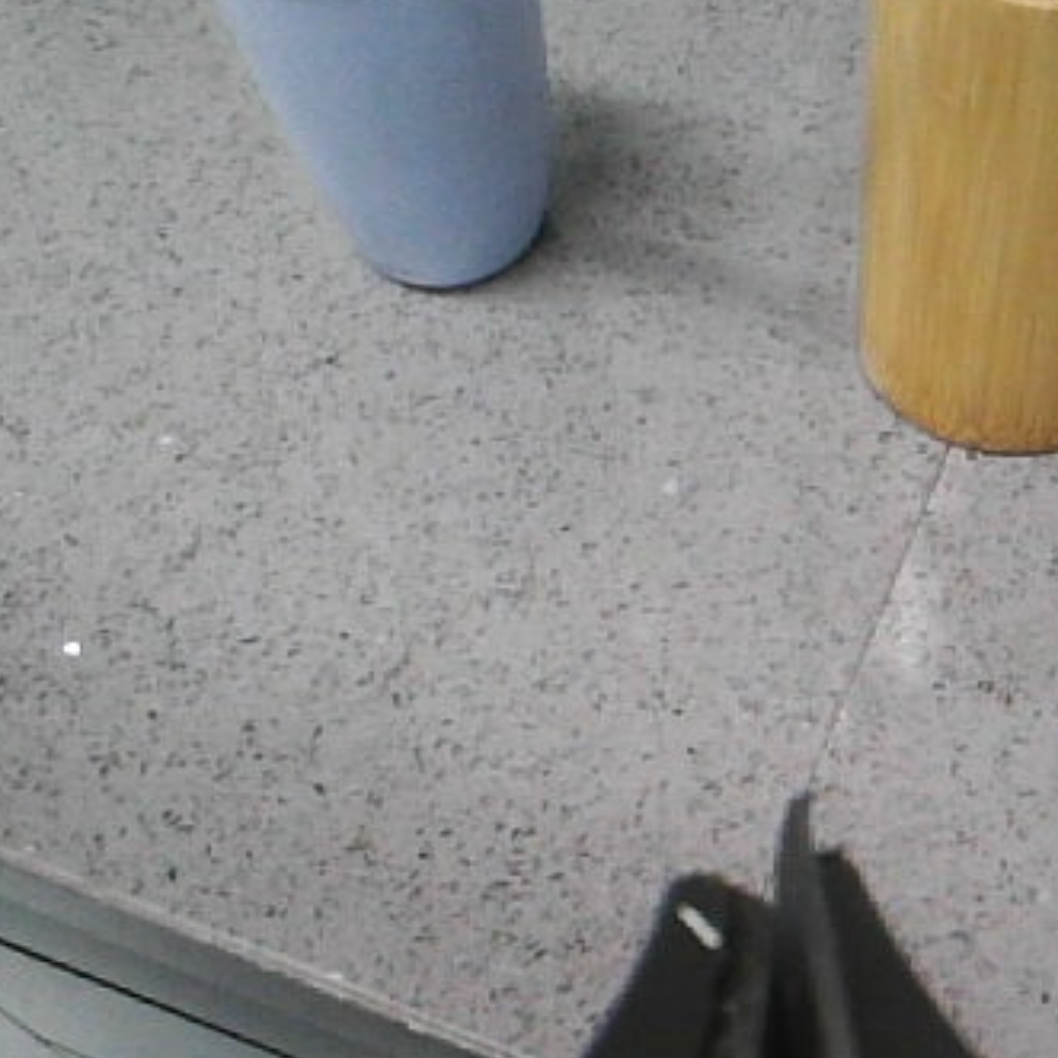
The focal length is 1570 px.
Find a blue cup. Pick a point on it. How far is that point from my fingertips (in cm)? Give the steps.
Where the fingertips would meet: pixel (778, 989), depth ≈ 11.7 cm
Blue cup: pixel (404, 81), depth ≈ 36.3 cm
Forward = object depth − fingertip depth = 36.3 − 11.7 = 24.6 cm
Right of the fingertips ≈ -8.0 cm
Down from the fingertips ≈ -14.1 cm
Distance = √(forward² + right² + down²) = √(24.6² + (-8.0)² + (-14.1)²) = 29.5 cm
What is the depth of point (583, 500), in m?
0.394
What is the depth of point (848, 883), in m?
0.110
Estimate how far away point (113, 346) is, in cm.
43.2
